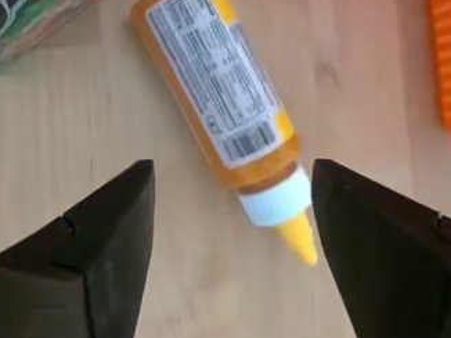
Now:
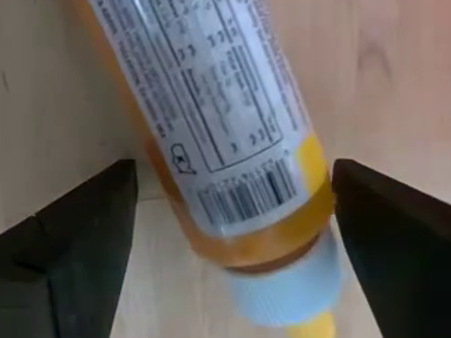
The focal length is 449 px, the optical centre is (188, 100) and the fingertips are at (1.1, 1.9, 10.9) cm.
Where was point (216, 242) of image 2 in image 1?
[234, 171]
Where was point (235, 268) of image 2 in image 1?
[245, 188]
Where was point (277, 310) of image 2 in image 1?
[271, 214]
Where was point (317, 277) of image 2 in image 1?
[293, 190]
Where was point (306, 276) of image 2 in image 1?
[286, 189]
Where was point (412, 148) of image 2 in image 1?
[361, 131]
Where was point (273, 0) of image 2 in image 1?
[257, 40]
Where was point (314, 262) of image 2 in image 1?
[290, 182]
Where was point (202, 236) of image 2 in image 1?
[226, 169]
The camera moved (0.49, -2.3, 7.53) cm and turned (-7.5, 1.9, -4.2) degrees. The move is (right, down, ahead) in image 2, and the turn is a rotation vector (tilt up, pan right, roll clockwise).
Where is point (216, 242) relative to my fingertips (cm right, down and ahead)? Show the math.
Match in image 1: (234, 171)
Lens distortion: small
Corrected for the turn = (234, 171) rotated by (7.5, -1.9, 4.2) degrees = (215, 114)
Parallax in y = 114 − 242 = -128 px
Pixels from centre = 114 − 100 = 14 px
Depth = (focal length × move down − pixels from centre × move ahead) / parallax = (449 × (-2.3) − 14 × 7.53) / (-128) = (-1032.7 − 105.42) / (-128) = -1138.12 / (-128) = 8.9 cm
Right of the camera = (x − centre x) × depth / focal length = (216 − 188) × 8.9 / 449 = 0.6 cm
Down from the camera = (y − centre y) × depth / focal length = (242 − 100) × 8.9 / 449 = 2.8 cm
From the fingertips = (right, down, depth) − fingertips = (0.6, 2.8, 8.9) − (1.1, 1.9, 10.9) = (-0.5, 0.9, -2.0) cm
Between the fingers? yes
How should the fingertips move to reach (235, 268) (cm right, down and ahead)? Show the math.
Match in image 1: (245, 188)
Lens distortion: small
Corrected for the turn = (245, 188) rotated by (7.5, -1.9, 4.2) degrees = (225, 131)
Parallax in y = 131 − 268 = -137 px
Pixels from centre = 131 − 100 = 31 px
Depth = (focal length × move down − pixels from centre × move ahead) / parallax = (449 × (-2.3) − 31 × 7.53) / (-137) = (-1032.7 − 233.43) / (-137) = -1266.13 / (-137) = 9.2 cm
Right of the camera = (x − centre x) × depth / focal length = (235 − 188) × 9.2 / 449 = 1.0 cm
Down from the camera = (y − centre y) × depth / focal length = (268 − 100) × 9.2 / 449 = 3.4 cm
From the fingertips = (right, down, depth) − fingertips = (1.0, 3.4, 9.2) − (1.1, 1.9, 10.9) = (-0.1, 1.5, -1.7) cm
Between the fingers? yes
